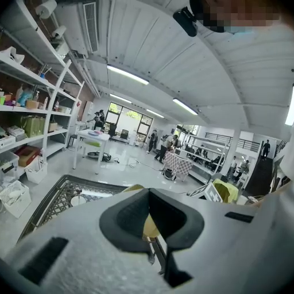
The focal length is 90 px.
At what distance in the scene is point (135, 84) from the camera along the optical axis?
3.009 m

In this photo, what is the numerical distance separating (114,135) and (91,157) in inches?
111.62

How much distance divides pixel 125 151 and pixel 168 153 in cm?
202.0

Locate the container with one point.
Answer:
[133,188]

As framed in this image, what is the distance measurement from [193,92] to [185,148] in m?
2.802

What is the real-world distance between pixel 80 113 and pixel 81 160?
3.114 m

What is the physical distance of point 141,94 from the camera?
12.684ft

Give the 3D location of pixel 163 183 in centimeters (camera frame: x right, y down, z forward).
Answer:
(46.6, 104.3, 234.7)

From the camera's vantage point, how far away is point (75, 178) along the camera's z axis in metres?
0.526

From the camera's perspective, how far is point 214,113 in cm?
285.7

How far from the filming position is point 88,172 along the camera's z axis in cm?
163.5

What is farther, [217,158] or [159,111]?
[159,111]

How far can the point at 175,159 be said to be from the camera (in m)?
2.745

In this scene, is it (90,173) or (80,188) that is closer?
(80,188)

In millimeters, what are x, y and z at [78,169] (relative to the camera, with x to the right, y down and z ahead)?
(-1487, 477, 1551)

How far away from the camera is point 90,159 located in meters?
2.150

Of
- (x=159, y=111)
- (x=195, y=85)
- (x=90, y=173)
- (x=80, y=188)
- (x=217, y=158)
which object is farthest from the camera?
(x=159, y=111)

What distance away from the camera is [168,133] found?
16.336 feet
